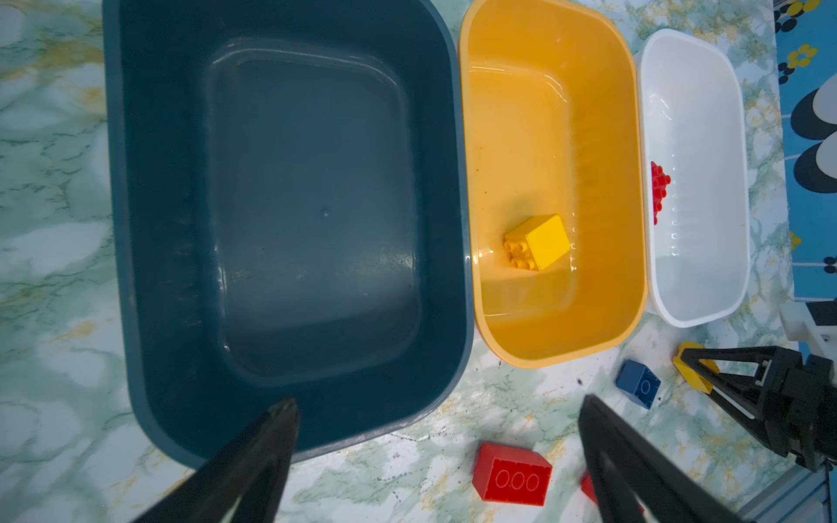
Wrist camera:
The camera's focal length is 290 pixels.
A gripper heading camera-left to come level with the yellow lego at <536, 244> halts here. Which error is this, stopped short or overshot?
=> Overshot.
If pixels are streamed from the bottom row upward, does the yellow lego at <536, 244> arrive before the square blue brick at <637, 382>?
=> No.
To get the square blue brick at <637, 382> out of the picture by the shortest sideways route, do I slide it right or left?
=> Right.
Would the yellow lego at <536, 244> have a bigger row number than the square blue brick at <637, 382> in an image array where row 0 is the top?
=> No.
